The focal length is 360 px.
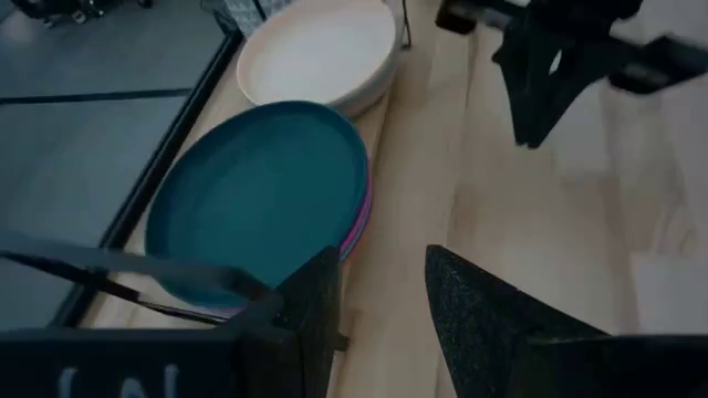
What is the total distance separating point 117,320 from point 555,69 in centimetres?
47.9

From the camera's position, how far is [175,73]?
2.310 m

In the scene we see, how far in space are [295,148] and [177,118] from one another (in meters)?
0.296

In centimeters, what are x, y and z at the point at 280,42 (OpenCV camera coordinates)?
(-9.7, -20.4, 45.5)

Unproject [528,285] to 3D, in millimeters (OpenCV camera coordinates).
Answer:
(148, 72, 307)

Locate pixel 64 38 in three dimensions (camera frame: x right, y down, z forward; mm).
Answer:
(-2466, -1390, 2994)

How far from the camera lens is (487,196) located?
35.9 cm

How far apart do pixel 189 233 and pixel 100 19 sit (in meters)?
3.769

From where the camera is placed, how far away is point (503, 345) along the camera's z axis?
2.46 inches

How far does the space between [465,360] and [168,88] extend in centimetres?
258.6

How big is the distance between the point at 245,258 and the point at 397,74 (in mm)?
320

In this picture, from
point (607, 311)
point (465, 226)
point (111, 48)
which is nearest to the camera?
point (607, 311)

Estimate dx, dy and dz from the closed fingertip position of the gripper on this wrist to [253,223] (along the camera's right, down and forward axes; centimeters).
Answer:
(-10.2, 0.0, 21.0)

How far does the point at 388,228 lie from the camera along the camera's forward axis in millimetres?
365

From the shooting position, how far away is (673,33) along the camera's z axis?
40.6 centimetres

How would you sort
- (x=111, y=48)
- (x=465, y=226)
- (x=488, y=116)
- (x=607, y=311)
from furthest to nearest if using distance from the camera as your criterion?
1. (x=111, y=48)
2. (x=488, y=116)
3. (x=465, y=226)
4. (x=607, y=311)

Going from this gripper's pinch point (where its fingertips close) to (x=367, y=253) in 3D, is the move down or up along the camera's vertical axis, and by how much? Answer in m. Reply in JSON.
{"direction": "down", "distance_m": 0.032}

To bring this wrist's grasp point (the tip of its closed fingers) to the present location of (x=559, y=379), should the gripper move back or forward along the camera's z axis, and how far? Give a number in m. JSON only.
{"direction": "back", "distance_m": 0.061}

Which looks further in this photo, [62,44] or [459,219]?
[62,44]

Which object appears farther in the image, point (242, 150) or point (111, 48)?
point (111, 48)

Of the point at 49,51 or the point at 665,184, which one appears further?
the point at 49,51

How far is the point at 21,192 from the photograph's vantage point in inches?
79.97

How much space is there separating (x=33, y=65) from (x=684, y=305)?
3.996 metres

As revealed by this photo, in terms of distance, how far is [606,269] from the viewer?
11.82 inches

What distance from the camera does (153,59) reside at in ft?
8.100

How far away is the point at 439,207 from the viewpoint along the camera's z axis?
1.196 feet

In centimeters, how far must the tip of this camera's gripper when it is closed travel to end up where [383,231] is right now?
25.6
